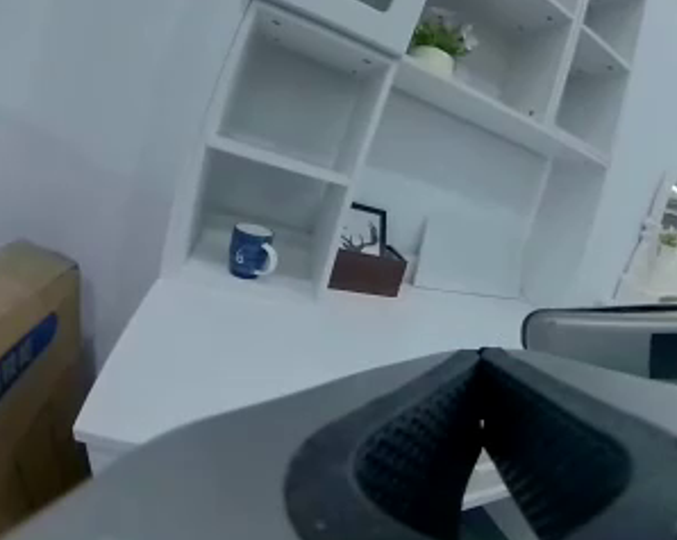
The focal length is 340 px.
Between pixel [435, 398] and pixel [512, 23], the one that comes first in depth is pixel [435, 398].
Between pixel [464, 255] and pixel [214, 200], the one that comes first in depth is pixel [214, 200].
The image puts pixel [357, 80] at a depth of 76.6 centimetres.
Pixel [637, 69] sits 62.9 centimetres from the camera.
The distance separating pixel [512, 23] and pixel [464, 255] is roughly 71.7 centimetres.
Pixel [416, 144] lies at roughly 86.8 centimetres from the camera.
